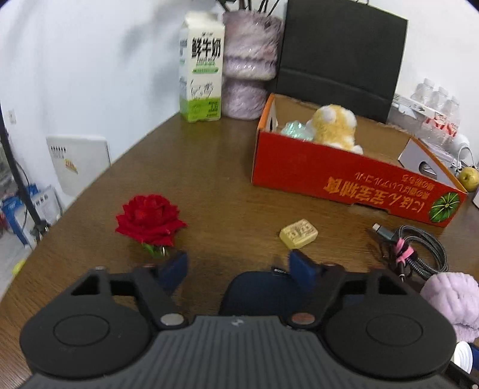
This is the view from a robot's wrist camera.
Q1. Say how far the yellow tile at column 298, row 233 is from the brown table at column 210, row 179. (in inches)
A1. Looks like 5 inches.

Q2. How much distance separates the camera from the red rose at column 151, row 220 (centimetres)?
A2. The depth is 17 centimetres.

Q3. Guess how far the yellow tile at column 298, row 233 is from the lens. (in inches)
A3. Roughly 8 inches.

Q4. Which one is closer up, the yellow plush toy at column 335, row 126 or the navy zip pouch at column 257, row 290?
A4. Pretty sure it's the navy zip pouch.

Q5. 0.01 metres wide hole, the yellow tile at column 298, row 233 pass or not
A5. no

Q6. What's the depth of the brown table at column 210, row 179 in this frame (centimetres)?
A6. Approximately 27 centimetres.

